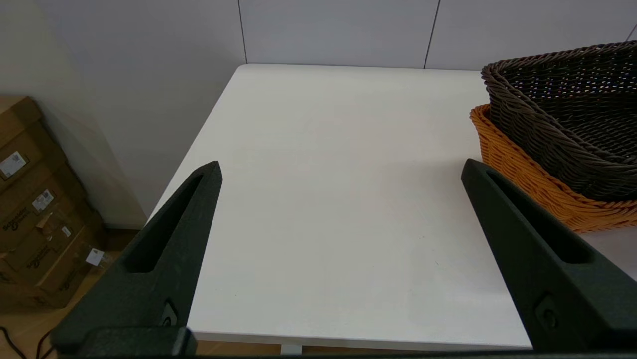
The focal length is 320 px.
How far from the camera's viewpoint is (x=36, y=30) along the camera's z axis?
2.279 feet

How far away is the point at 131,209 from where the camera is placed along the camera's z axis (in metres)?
1.07

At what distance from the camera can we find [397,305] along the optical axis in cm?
30.0

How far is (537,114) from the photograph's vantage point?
1.099 ft

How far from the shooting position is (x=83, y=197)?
1039 mm

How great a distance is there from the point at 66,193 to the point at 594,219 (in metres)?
1.24

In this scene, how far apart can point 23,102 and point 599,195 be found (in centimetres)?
116.3

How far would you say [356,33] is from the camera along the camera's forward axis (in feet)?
2.26

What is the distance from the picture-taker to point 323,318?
28.9 centimetres

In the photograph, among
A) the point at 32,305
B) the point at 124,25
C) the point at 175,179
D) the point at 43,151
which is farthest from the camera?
the point at 32,305

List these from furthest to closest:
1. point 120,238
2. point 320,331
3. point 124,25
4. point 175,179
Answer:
point 120,238, point 124,25, point 175,179, point 320,331

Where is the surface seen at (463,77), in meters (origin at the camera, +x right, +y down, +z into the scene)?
(0.315, -0.240, 0.717)

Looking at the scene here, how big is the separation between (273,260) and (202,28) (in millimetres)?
577

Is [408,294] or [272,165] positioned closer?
[408,294]

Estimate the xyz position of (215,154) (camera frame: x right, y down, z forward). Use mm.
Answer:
(-156, -42, 466)

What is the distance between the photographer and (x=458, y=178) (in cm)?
44.6

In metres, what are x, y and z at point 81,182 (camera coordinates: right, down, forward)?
(-0.765, -0.004, 1.005)

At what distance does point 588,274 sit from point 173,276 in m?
0.09

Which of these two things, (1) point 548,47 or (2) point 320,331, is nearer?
(2) point 320,331

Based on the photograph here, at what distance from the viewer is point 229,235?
35.7 cm

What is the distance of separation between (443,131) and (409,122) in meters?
0.06

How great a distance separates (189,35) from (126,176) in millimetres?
514

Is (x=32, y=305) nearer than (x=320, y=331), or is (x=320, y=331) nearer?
(x=320, y=331)
